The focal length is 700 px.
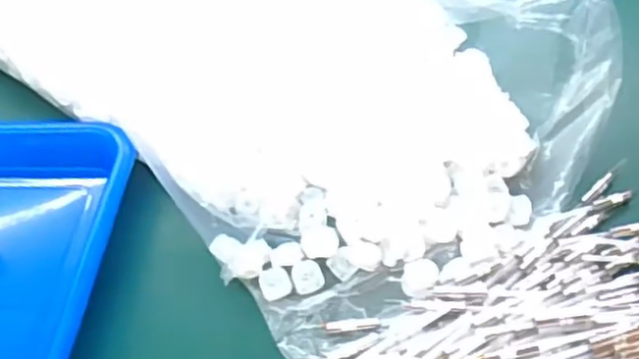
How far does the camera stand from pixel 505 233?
398 mm

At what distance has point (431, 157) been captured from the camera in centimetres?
43.5

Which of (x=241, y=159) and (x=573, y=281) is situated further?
(x=241, y=159)

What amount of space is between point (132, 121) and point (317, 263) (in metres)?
0.164

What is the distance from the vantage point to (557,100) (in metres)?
0.437

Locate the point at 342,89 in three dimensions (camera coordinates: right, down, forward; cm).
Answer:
(1.7, -6.1, 49.1)

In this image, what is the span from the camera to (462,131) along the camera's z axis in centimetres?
44.3

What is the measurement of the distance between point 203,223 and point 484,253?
162 mm

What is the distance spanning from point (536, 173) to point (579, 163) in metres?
0.027

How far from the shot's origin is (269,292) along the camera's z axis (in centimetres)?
39.8

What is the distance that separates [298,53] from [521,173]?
7.25 inches

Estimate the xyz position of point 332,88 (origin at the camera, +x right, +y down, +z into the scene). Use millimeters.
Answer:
(11, -62, 492)

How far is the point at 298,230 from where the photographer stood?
0.416 meters

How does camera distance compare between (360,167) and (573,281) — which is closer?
(573,281)

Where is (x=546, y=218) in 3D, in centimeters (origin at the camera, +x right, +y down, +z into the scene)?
(13.5, 2.3, 40.6)

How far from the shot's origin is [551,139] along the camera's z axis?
16.99 inches

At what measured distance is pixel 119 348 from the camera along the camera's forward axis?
16.15 inches

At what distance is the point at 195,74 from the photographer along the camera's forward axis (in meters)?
0.505

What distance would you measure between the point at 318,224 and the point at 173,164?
0.347ft

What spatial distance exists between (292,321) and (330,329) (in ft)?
0.078
